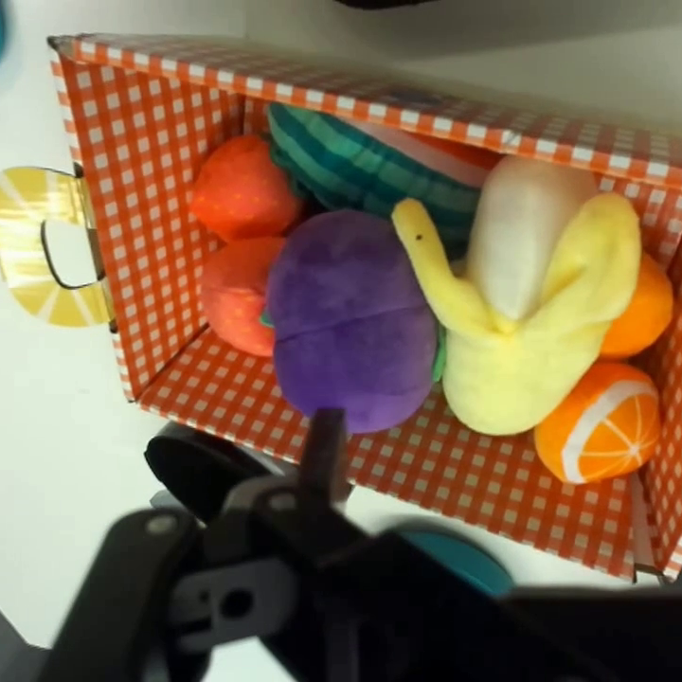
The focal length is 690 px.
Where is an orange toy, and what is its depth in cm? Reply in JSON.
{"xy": [597, 434], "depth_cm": 28.3}
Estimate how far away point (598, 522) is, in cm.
30.4
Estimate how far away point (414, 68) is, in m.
0.304
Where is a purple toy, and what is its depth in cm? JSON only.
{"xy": [352, 320], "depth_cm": 24.5}
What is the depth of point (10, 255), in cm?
29.3
